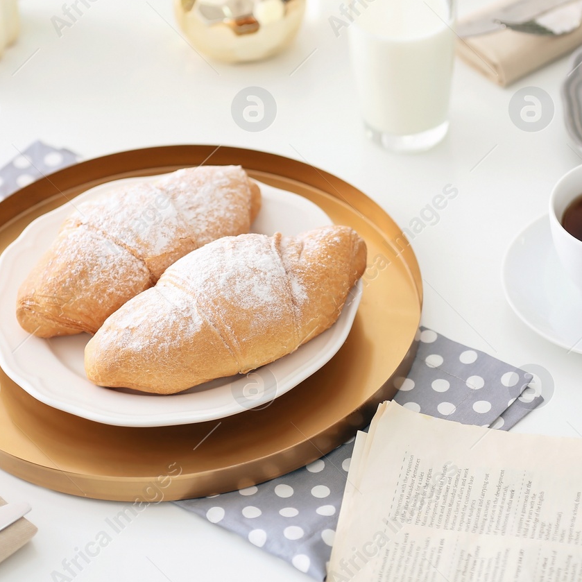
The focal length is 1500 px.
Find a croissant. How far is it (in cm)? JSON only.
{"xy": [227, 311], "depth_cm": 83.7}
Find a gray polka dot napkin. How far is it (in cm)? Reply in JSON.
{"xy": [324, 481], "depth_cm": 83.3}
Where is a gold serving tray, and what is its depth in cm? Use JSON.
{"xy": [168, 447], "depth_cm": 84.6}
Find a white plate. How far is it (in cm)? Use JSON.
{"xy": [135, 407], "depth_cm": 83.0}
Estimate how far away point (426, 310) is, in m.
0.936
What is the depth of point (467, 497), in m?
0.815
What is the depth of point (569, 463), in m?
0.832
